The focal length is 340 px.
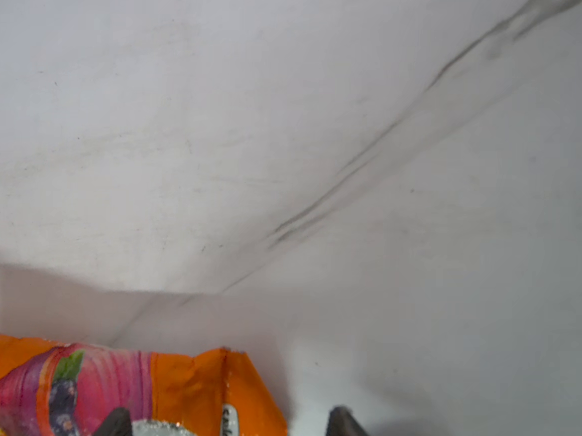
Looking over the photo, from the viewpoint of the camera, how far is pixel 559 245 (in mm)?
103

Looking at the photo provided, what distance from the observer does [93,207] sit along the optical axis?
0.131 metres

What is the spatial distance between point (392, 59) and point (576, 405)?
0.330 feet

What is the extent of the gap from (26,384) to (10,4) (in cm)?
16.2

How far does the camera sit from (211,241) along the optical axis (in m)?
0.121

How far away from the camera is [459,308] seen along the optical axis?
0.107m

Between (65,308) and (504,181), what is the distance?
168 mm

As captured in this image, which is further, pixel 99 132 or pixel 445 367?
pixel 99 132

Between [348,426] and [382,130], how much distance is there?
7.8 centimetres

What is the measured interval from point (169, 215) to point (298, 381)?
0.073 meters

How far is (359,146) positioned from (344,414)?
7.2 centimetres

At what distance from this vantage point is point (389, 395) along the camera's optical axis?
0.360 ft

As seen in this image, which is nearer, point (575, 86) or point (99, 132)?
point (575, 86)

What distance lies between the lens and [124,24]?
12.9cm

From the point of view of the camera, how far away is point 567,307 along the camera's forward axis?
0.103 metres

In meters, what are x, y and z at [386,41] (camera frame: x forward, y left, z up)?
(0.111, -0.027, 0.049)

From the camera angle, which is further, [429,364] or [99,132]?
[99,132]

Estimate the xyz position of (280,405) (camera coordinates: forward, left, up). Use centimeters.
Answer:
(11.6, 0.5, -6.2)

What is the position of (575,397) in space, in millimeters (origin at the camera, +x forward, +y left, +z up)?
(102, -72, -44)

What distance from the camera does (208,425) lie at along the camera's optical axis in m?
0.102

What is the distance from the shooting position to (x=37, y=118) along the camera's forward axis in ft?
0.452
